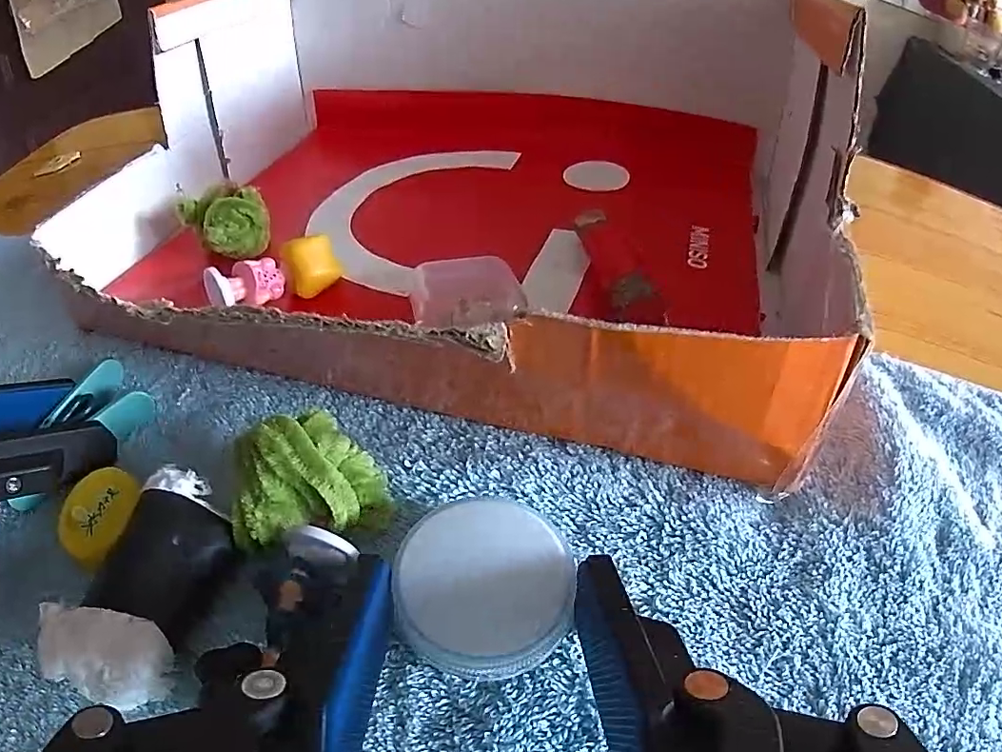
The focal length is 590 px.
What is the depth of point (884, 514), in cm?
13.1
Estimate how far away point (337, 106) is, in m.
0.31
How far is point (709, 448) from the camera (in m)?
0.14
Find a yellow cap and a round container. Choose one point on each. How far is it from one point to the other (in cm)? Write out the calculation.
Yellow cap: pixel (95, 508), depth ≈ 13.5 cm
Round container: pixel (481, 573), depth ≈ 11.6 cm
Difference across the image ≈ 10.6 cm
Depth difference = 13.5 − 11.6 = 1.9 cm
Straight-line distance = √(difference across the image² + depth difference²) = √(10.6² + 1.9²) = 10.8 cm
